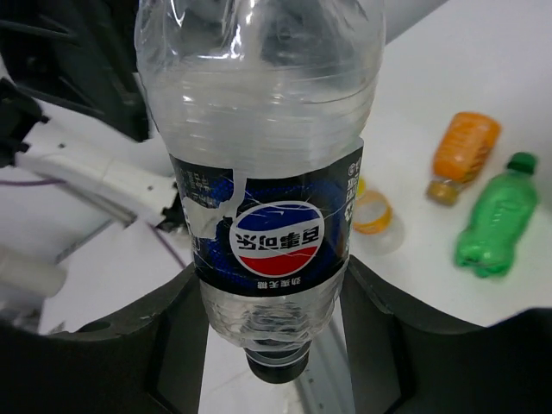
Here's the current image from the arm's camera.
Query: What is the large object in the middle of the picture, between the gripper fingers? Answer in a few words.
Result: An upside-down clear plastic bottle
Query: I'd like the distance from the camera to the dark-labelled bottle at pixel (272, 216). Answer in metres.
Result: 0.088m
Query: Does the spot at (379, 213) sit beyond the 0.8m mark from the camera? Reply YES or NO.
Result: NO
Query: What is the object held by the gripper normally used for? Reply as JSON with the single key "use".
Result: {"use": "holding a drink"}
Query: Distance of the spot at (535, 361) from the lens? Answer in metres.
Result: 0.037m
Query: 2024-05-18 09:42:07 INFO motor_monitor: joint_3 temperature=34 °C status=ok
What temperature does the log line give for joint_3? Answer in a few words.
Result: 34 °C
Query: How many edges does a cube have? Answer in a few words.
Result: 12 edges
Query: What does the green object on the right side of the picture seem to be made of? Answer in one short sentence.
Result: It seems to be made of green plastic.
